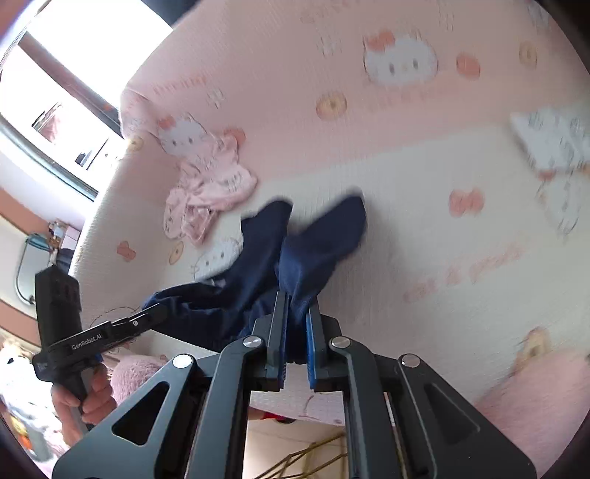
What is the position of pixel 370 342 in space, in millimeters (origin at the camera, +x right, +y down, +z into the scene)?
(82, 102, 215)

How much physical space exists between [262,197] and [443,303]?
0.322 m

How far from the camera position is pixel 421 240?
0.232m

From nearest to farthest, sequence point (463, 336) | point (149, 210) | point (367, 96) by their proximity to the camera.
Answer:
point (463, 336), point (367, 96), point (149, 210)

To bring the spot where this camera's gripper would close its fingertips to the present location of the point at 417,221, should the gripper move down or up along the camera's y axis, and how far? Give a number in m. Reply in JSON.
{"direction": "up", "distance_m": 0.066}

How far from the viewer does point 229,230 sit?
1.293 ft

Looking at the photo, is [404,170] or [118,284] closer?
[404,170]

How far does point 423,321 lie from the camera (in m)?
0.197

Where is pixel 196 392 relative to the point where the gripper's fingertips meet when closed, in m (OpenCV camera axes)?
(-0.033, 0.013, -0.070)

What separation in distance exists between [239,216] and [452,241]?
33.5cm

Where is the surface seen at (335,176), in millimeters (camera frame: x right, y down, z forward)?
(65, -107, 333)

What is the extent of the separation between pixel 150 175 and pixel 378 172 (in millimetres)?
509

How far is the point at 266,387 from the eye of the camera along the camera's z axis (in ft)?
0.219

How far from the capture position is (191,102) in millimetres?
446

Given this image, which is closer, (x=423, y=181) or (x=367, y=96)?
(x=423, y=181)

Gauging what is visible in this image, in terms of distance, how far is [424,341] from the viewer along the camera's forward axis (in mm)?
188

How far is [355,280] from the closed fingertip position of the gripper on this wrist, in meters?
0.144

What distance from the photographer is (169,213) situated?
470 mm

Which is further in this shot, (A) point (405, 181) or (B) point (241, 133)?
(B) point (241, 133)

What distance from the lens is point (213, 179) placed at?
448mm

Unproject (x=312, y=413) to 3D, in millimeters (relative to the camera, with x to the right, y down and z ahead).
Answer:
(23, 188, 203)

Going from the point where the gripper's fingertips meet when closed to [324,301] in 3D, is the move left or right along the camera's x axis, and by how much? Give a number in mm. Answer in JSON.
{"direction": "right", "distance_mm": 37}

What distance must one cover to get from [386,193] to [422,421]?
0.926 ft

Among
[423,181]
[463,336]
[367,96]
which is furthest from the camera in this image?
[367,96]

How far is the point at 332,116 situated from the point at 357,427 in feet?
1.501

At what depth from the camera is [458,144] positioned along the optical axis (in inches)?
9.75

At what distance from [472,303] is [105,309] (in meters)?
0.587
